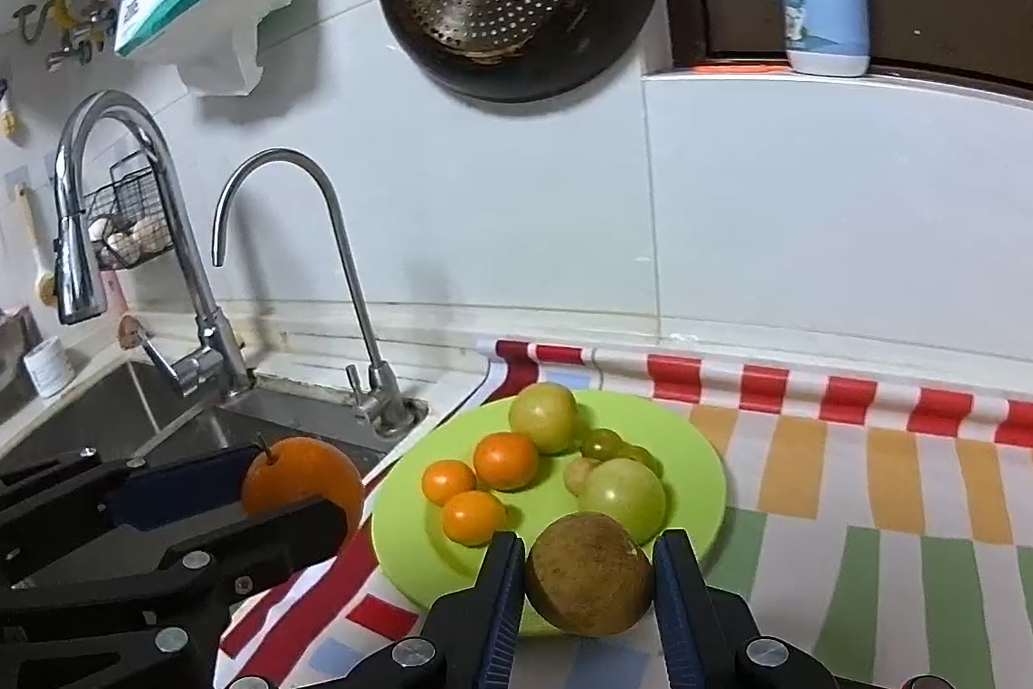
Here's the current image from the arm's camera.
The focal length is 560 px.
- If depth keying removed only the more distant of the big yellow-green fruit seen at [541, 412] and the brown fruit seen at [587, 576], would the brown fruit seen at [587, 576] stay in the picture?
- Yes
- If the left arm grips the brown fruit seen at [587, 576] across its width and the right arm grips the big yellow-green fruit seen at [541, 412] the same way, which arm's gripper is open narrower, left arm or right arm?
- Left arm
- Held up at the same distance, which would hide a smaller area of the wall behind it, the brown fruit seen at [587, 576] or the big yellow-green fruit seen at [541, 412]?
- The brown fruit
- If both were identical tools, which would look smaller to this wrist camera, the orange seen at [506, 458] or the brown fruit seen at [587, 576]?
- The orange
